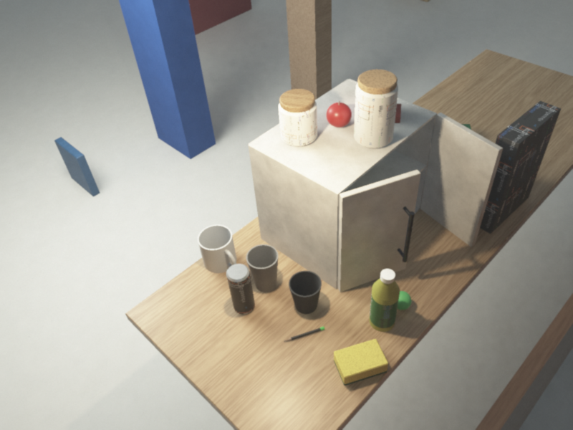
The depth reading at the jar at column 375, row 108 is 1.08 metres.
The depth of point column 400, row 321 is 1.20 metres.
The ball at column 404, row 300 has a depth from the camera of 1.19 metres.
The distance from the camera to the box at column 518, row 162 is 1.24 metres.
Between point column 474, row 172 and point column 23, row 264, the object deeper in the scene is point column 23, row 264.
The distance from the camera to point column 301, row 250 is 1.29 metres.
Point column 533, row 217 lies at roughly 2.27 metres from the camera.
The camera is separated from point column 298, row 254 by 1.32 metres.
